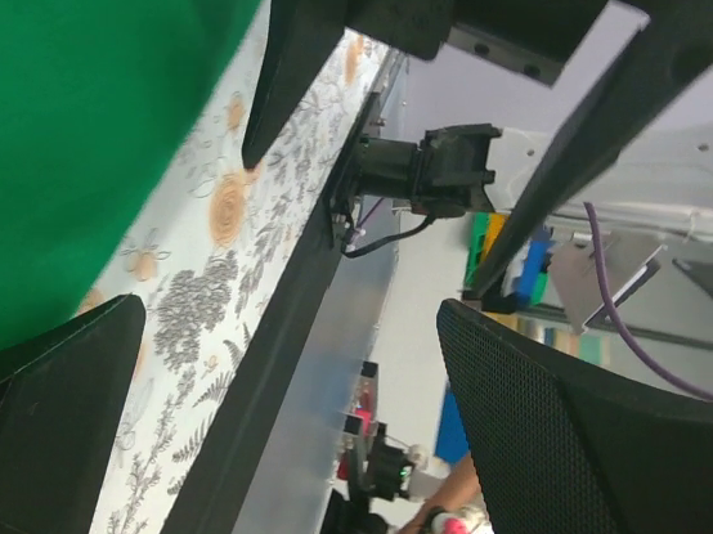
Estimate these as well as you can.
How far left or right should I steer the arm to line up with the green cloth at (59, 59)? Looks like 5.9 centimetres to the left.
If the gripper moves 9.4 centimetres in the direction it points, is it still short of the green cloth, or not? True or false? false
